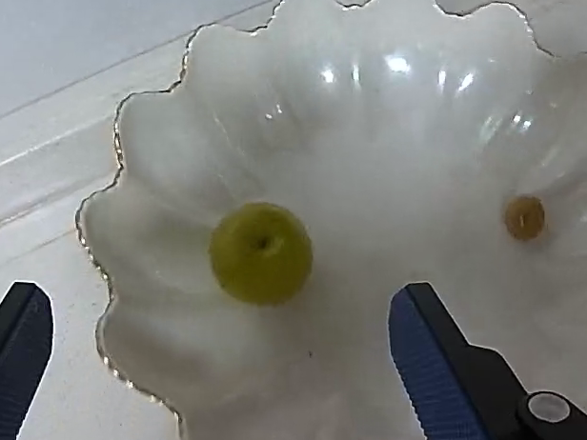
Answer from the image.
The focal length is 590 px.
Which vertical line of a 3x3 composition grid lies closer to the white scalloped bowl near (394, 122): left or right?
Right.
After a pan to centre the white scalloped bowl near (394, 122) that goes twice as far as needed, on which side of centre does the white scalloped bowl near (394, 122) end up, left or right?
Left.
